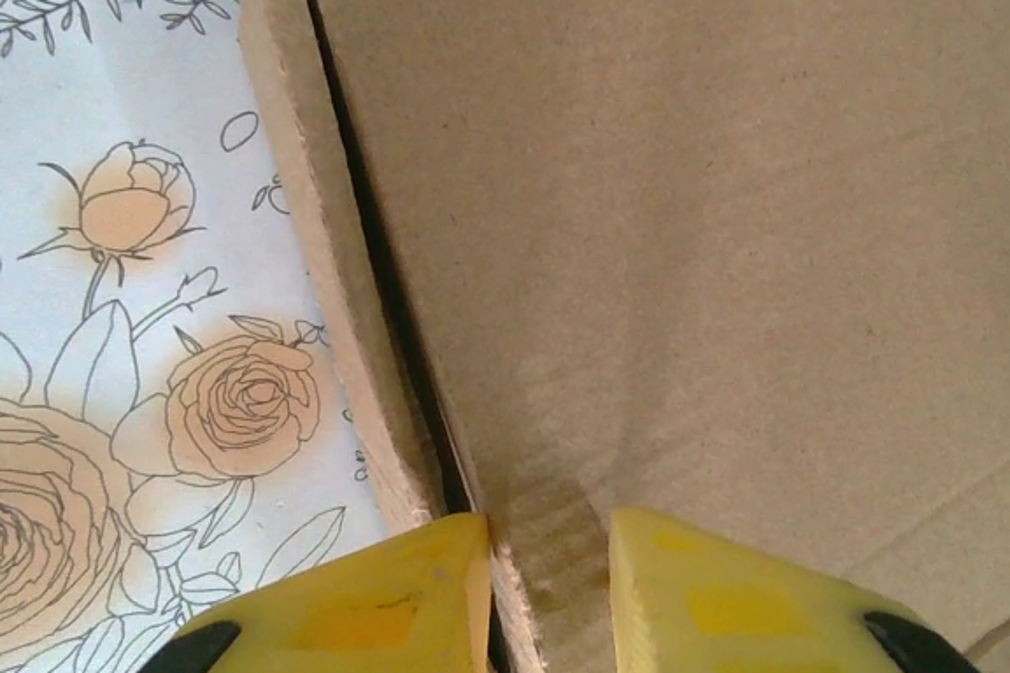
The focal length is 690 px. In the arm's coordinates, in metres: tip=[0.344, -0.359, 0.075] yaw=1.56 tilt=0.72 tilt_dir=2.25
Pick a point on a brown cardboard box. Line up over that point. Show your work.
Brown cardboard box: pixel (700, 223)
Going straight down, the gripper lands at: (550, 543)
Offset right in the picture ≈ 0.029 m
Offset up in the picture ≈ 0.045 m
Picture right, in the arm's axes = (cos(yaw), sin(yaw)) = (cos(1.56), sin(1.56)) = (0.011, 1.000)
Picture up, in the arm's axes = (-sin(yaw), cos(yaw)) = (-1.000, 0.011)
Move = offset right * picture right + offset up * picture up = 0.029 * (0.011, 1.000) + 0.045 * (-1.000, 0.011) = (-0.045, 0.029) m
New position = tip + move = (0.344, -0.359) + (-0.045, 0.029) = (0.299, -0.330) m
Distance to move = sqrt((-0.045)^2 + 0.029^2) = 0.054 m
Lined up to begin with (within 0.02 m)? 0.054 >= 0.02, so no
